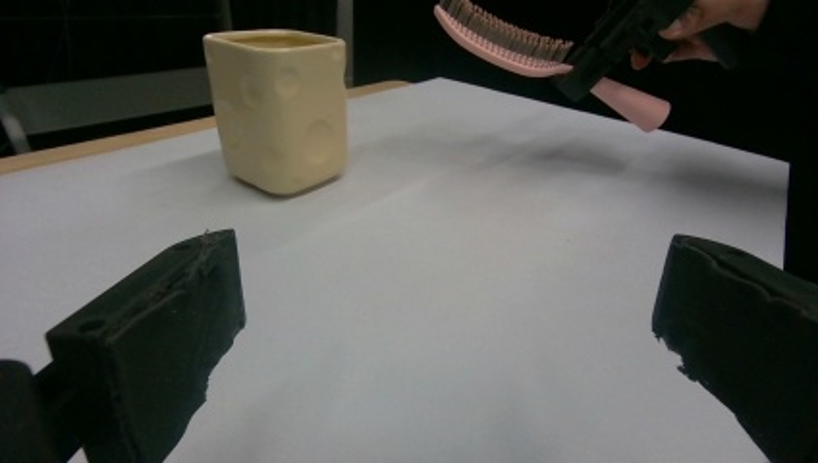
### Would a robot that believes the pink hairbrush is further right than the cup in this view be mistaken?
no

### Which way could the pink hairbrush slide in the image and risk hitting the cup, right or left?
left

